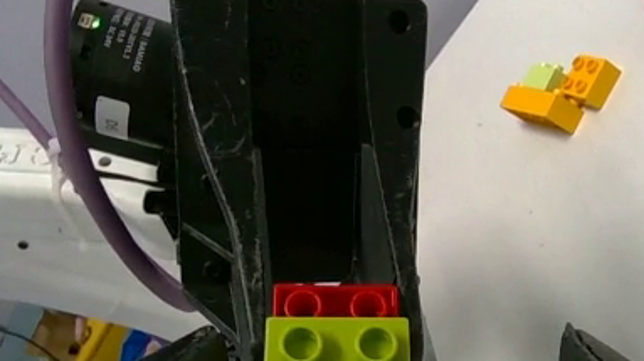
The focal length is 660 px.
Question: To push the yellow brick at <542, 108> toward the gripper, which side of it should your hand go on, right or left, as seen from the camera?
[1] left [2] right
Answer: 2

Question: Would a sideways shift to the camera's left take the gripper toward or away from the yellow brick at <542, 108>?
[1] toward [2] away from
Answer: 2

